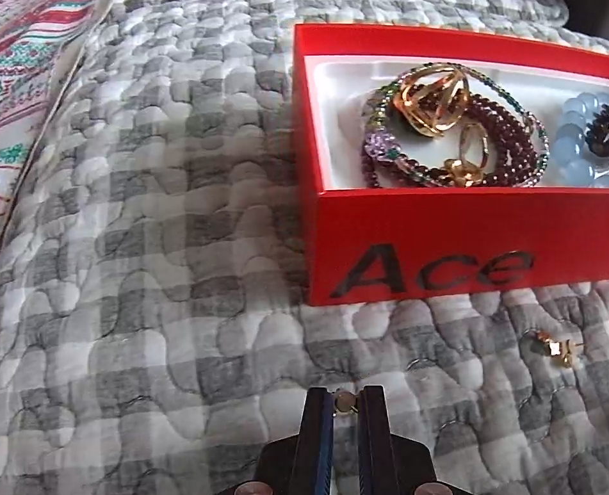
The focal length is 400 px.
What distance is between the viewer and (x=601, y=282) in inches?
6.78

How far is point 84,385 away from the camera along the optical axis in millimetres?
142

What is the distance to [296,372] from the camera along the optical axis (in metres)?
0.147

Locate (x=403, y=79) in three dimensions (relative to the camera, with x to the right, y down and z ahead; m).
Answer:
(0.035, -0.061, 0.161)

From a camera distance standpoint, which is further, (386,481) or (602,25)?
(602,25)

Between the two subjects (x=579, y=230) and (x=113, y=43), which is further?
(x=113, y=43)

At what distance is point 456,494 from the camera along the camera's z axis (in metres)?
0.072

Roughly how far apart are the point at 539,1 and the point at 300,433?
0.456 metres

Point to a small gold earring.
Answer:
(346, 402)

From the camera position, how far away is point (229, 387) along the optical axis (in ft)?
0.469

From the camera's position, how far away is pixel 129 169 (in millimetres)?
200

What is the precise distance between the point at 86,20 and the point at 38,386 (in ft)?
0.999

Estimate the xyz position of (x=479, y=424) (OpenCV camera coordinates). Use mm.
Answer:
(56, 57, 137)

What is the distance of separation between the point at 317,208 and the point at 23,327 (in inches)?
4.94

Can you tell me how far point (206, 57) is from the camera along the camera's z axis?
0.249 metres

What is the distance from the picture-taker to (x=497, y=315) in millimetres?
163

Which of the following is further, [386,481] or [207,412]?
[207,412]

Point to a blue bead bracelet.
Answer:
(573, 148)

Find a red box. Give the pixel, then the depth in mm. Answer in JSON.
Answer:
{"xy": [510, 251], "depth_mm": 146}

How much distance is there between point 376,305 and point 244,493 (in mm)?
99
